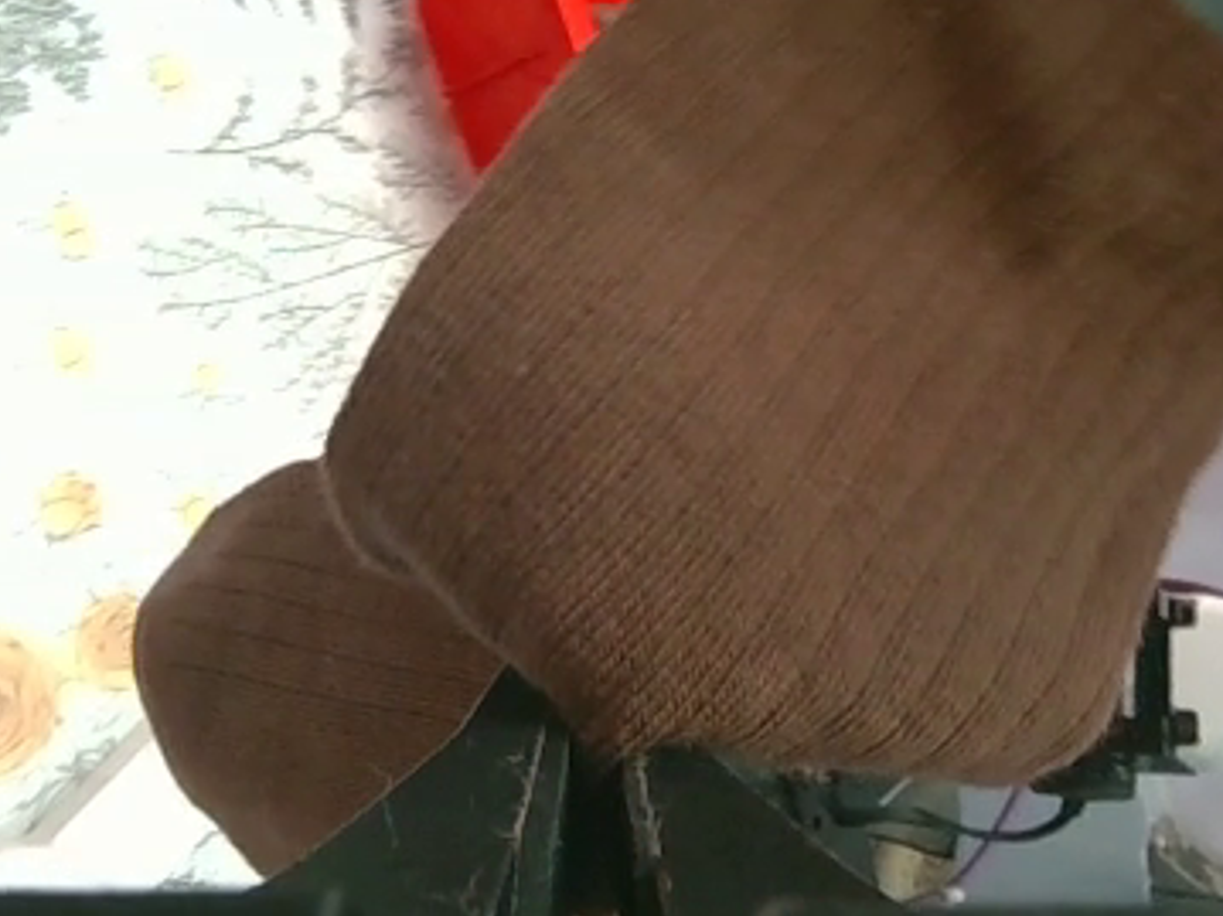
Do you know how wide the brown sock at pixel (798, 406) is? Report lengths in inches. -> The brown sock at pixel (798, 406): about 3.5 inches.
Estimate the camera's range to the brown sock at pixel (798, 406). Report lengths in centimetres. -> The brown sock at pixel (798, 406) sits about 12.2 centimetres away.
